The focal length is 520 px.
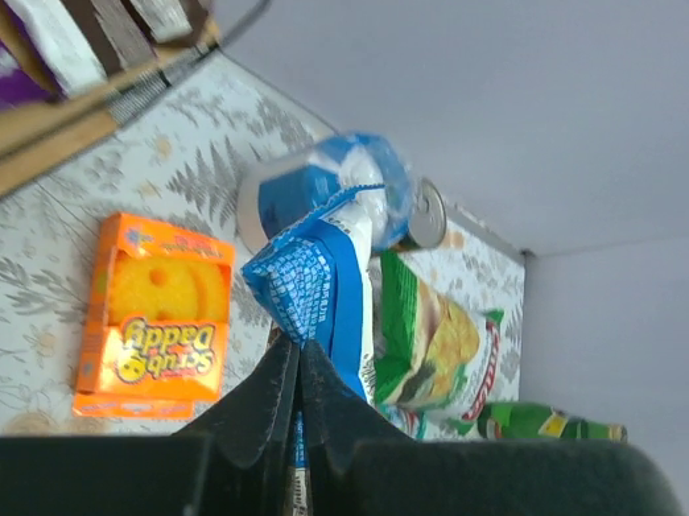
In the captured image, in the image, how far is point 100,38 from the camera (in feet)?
0.771

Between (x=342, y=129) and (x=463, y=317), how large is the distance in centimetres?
26.7

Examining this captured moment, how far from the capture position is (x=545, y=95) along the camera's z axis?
54.3 centimetres

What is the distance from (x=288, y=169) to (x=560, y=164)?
0.381 metres

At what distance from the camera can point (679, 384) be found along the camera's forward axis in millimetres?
768

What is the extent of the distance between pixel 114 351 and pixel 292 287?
281 mm

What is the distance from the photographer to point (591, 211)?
2.571 ft

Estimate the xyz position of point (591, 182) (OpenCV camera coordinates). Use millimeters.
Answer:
(320, -97, 701)

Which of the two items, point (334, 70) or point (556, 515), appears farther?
point (334, 70)

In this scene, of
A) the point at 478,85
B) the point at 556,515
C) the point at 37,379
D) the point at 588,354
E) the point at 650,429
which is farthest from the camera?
the point at 588,354

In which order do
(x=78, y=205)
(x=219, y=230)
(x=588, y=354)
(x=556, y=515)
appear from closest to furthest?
(x=556, y=515) < (x=78, y=205) < (x=219, y=230) < (x=588, y=354)

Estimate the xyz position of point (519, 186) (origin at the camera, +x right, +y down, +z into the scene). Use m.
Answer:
(0.239, -0.097, 0.736)

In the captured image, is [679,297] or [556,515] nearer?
[556,515]

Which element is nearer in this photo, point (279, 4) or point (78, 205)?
point (78, 205)

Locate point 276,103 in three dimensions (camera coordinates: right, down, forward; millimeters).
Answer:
(-74, -165, 560)

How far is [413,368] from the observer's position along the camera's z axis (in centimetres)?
51.5

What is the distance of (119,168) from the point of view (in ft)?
1.380

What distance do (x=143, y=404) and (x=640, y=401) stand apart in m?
0.725

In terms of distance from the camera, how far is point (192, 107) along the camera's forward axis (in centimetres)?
48.1

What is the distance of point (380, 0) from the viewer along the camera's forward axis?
44.6 cm

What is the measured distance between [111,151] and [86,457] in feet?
1.433

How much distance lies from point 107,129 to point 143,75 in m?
0.162

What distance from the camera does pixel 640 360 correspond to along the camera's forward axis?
2.659ft
